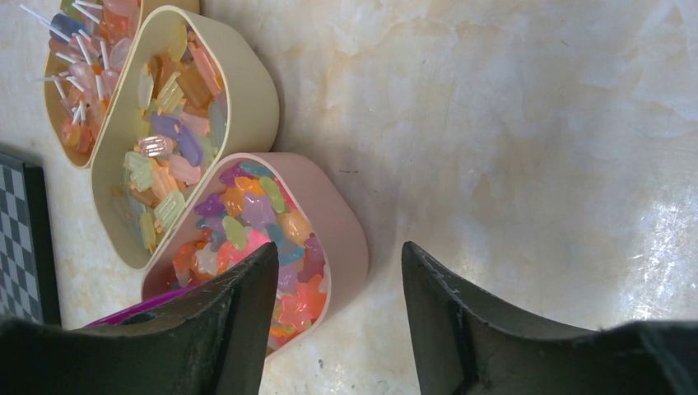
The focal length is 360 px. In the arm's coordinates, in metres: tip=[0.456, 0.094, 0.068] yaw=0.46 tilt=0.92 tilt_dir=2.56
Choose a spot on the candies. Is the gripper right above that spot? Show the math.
Candies: pixel (256, 223)
Spot straight below the gripper: (391, 230)
Offset right in the image ~ -0.064 m
Offset up in the image ~ 0.002 m
Image right, in the arm's axes = (cos(yaw), sin(yaw)) = (cos(0.46), sin(0.46)) = (0.896, 0.444)
Image up, in the arm's axes = (-sin(yaw), cos(yaw)) = (-0.444, 0.896)
Move = offset right * image right + offset up * image up = -0.064 * (0.896, 0.444) + 0.002 * (-0.444, 0.896) = (-0.058, -0.027) m
New position = tip + move = (0.456, 0.094) + (-0.058, -0.027) = (0.398, 0.067) m
Length of the move = sqrt((-0.058)**2 + (-0.027)**2) = 0.064 m
Lined up (within 0.02 m)? 0.064 >= 0.02, so no
